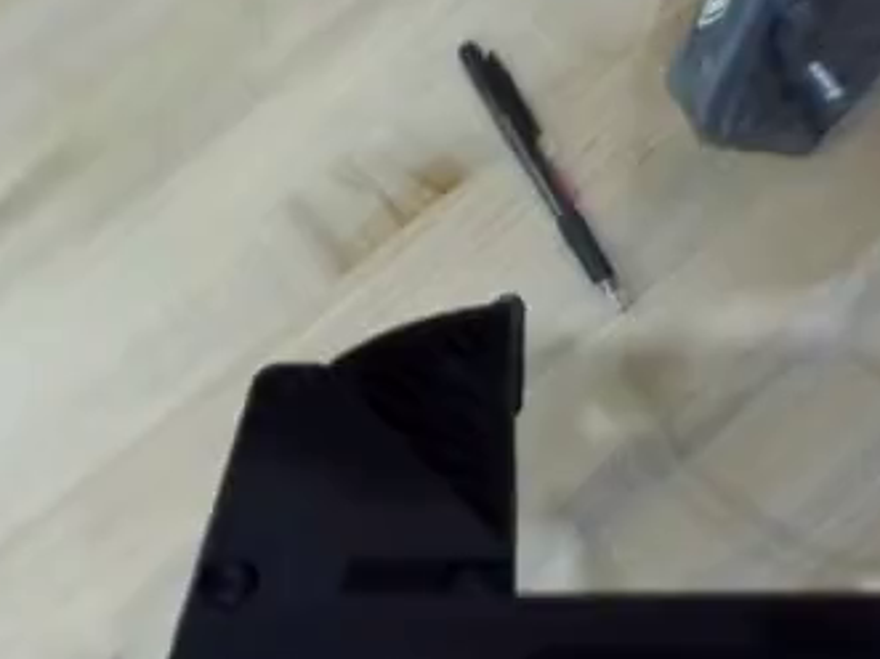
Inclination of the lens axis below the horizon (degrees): 79 degrees
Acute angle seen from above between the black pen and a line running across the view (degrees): 62 degrees
